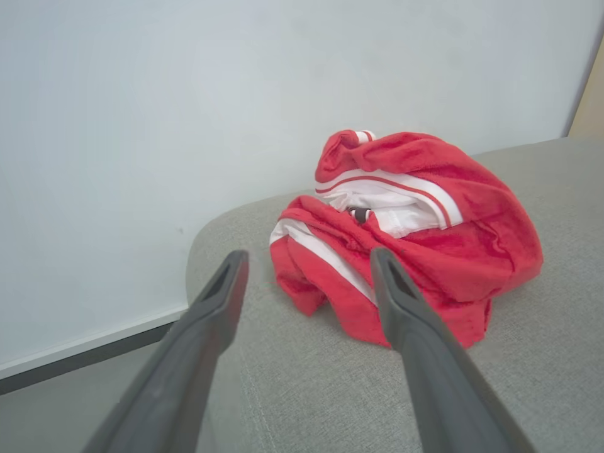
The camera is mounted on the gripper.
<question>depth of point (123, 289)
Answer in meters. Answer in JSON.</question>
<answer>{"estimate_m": 0.597}</answer>
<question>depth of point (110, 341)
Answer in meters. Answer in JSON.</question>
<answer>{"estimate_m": 0.621}</answer>
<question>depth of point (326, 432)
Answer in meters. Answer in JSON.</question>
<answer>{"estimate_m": 0.194}</answer>
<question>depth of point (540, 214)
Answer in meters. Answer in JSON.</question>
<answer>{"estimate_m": 0.362}</answer>
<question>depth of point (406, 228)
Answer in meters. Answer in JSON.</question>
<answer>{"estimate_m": 0.236}</answer>
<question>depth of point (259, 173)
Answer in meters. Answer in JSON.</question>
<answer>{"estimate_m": 0.612}</answer>
